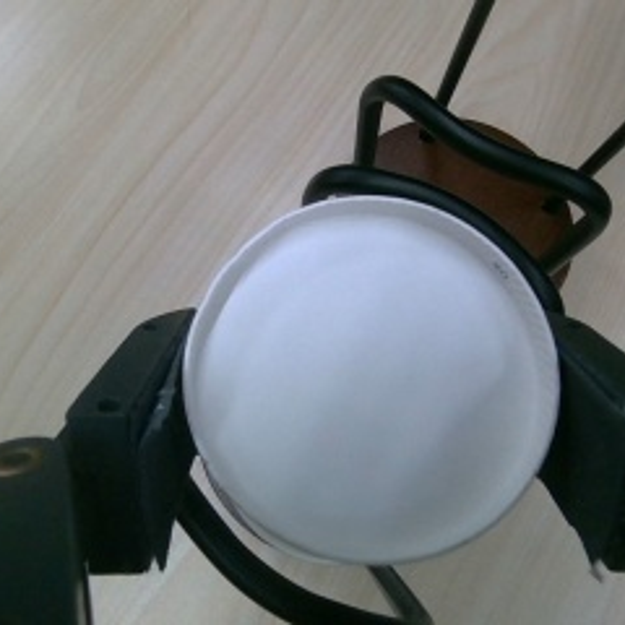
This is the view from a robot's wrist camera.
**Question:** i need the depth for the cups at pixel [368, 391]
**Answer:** Its depth is about 8 cm.

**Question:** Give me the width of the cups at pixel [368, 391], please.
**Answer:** Maybe 5 cm.

